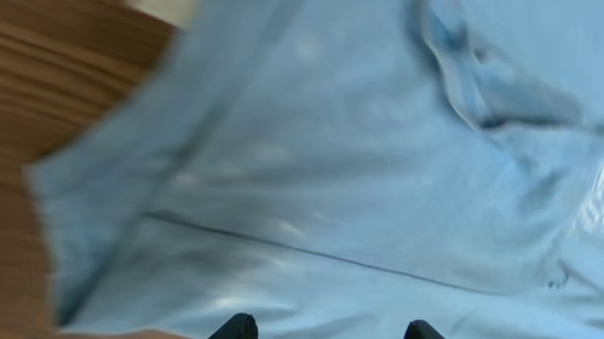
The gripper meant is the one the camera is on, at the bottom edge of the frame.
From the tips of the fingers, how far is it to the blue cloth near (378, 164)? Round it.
Approx. 12 cm
